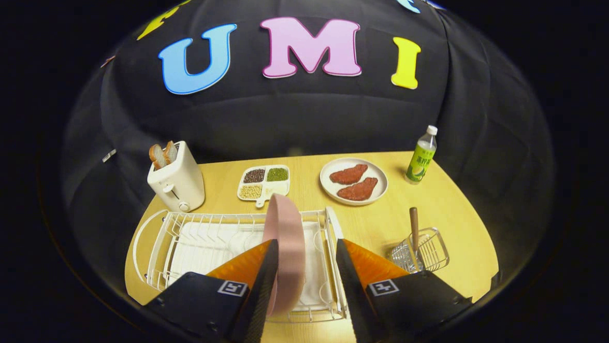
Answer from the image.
Operator: am i right that the white toaster at (177, 181) is further from camera than point (408, 155)
Answer yes or no.
Robot: No
Operator: How far is the pale yellow wooden worktop at (440, 205) from where the picture was taken? In cm, please.
Robot: 37.2
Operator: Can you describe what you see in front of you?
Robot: A gripper holds a pink object over a white dish rack on a wooden table, with a toaster, a divided tray of beans or grains, a plate of meat-like pieces, a bottle and a wire basket around it, and colourful letters on a black curtain behind.
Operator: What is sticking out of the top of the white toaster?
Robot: Slices of bread
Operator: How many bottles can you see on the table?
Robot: One bottle
